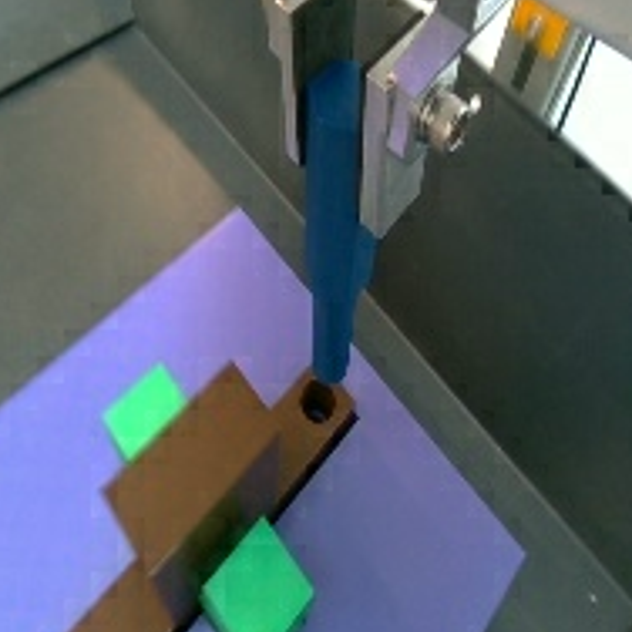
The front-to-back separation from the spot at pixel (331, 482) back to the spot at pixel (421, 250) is 2.9 inches.
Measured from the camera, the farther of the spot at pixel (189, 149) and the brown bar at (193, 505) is the spot at pixel (189, 149).
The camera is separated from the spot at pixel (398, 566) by 10.5 inches.
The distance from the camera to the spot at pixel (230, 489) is 7.7 inches.
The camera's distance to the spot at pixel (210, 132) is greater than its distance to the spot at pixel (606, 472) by 5.2 inches.
